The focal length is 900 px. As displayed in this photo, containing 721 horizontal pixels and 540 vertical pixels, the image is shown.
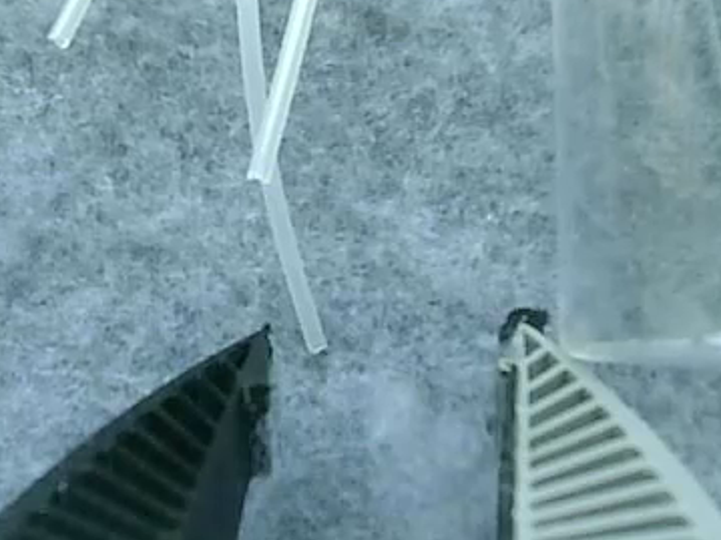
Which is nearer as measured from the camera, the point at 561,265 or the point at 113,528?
the point at 113,528

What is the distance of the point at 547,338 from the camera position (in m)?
0.133

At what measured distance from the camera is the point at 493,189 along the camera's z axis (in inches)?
5.29

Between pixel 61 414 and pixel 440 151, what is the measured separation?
6.9 centimetres

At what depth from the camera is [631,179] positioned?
0.134 meters

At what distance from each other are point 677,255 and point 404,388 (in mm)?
43

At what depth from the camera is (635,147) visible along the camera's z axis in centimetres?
13.4

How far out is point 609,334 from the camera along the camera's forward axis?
0.134 meters

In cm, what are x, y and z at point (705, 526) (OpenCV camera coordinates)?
(3.3, 2.5, 9.3)

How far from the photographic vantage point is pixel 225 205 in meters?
0.135

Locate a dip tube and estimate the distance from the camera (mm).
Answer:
(294, 290), 135 mm

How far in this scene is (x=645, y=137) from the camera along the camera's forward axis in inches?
5.27

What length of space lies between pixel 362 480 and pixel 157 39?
0.073 meters

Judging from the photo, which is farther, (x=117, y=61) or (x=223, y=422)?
(x=117, y=61)

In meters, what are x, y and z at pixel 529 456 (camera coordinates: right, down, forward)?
(0.019, 0.021, 0.105)

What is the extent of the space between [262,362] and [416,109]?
0.143 feet

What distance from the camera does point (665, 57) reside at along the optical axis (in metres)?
0.134
